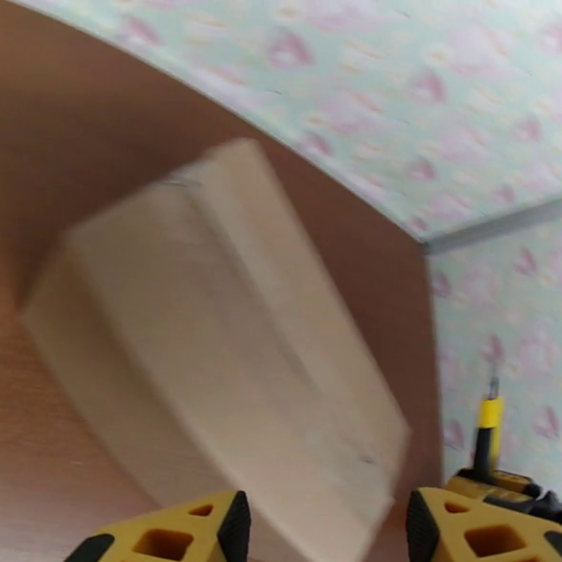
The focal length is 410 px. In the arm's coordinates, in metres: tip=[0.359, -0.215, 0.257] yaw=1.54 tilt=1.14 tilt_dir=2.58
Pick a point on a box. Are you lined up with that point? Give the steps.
Box: pixel (217, 365)
Where the gripper would land if lowered straight down: (84, 459)
Gap right in the image ≈ 0.015 m
Gap up in the image ≈ 0.052 m
Image right, in the arm's axes = (cos(yaw), sin(yaw)) = (cos(1.54), sin(1.54)) = (0.031, 1.000)
Image up, in the arm's axes = (-sin(yaw), cos(yaw)) = (-1.000, 0.031)
Move = gap right × image right + gap up × image up = 0.015 × (0.031, 1.000) + 0.052 × (-1.000, 0.031) = (-0.052, 0.017) m
Target = tip + move = (0.359, -0.215) + (-0.052, 0.017) = (0.307, -0.198) m
Length of the move = √((-0.052)² + 0.017²) = 0.055 m
Lined up (within 0.02 m)? 0.055 ≥ 0.02, so no
